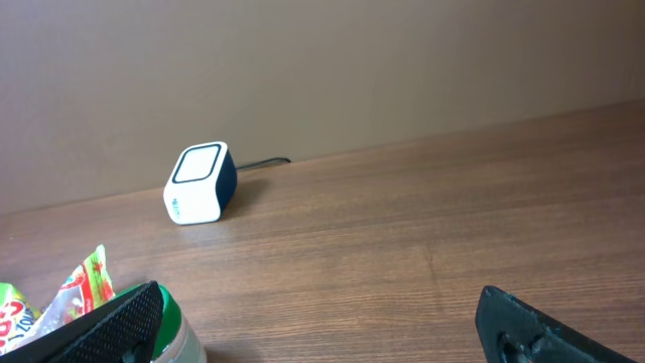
gripper lateral delta to the small packet at (18, 317)	30.3 centimetres to the left.
Aim at the small packet at (18, 317) image vertical direction	Down.
the small packet at (18, 317) forward distance from tips along the approach axis	16.6 centimetres.
